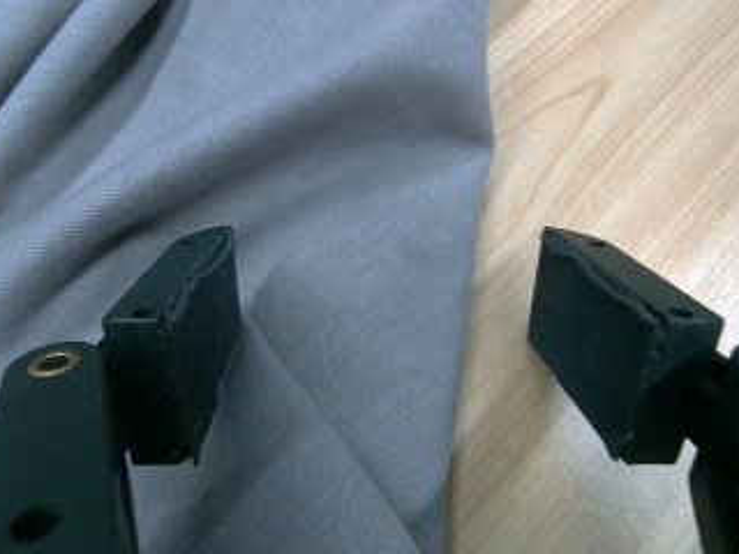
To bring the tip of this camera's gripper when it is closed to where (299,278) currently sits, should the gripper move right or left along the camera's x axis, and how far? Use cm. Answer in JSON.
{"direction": "left", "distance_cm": 2.1}

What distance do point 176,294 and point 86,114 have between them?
83mm

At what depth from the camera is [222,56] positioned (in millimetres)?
125

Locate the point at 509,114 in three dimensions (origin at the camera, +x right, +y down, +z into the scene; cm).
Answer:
(3.9, -4.6, 14.3)

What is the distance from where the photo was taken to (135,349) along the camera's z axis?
0.229ft

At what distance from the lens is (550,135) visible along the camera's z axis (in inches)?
5.52

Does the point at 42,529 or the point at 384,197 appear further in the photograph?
the point at 384,197

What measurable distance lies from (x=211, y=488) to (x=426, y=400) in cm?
4.5

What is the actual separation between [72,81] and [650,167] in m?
0.150

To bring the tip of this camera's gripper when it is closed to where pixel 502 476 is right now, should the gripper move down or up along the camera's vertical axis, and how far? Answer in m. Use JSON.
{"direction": "down", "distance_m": 0.039}

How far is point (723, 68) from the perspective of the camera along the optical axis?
0.143m

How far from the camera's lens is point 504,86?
0.146 m

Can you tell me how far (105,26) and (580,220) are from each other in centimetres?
13.2

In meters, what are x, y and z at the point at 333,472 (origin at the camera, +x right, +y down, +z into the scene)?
(-0.007, 0.037, 0.094)

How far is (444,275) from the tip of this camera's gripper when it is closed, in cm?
1.4

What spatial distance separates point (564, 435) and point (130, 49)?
0.150 meters

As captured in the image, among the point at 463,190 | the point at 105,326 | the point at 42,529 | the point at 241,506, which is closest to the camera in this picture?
the point at 42,529

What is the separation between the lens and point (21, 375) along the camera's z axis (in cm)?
6.5

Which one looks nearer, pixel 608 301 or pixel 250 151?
pixel 608 301

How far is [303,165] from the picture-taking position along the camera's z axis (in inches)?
4.57

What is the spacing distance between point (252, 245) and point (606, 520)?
10.0 centimetres

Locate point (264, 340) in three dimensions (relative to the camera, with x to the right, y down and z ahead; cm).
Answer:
(-2.3, 1.4, 10.7)

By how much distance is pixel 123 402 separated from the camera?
71 mm

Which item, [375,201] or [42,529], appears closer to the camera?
[42,529]

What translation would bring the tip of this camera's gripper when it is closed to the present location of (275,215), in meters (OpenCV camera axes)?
(-0.028, -0.021, 0.004)

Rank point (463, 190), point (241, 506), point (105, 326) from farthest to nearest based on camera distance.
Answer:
point (463, 190)
point (241, 506)
point (105, 326)

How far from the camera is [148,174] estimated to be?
0.102 metres
